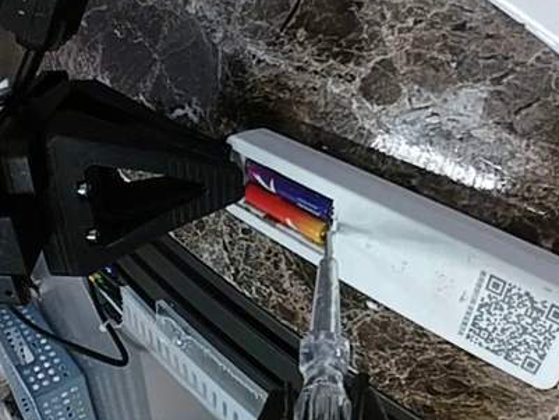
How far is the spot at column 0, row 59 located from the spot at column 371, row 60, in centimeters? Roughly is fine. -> Around 14cm, point to point.
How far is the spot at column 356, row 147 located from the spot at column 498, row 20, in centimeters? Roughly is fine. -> Around 7cm, point to point.
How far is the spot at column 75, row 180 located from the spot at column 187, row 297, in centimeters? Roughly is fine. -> Around 15cm, point to point.
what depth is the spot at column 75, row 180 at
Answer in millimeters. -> The spot at column 75, row 180 sits about 166mm away.
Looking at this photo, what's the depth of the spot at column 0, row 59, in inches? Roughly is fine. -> Estimated at 6in.
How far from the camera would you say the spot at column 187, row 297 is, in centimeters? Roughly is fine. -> It's roughly 30cm from the lens.
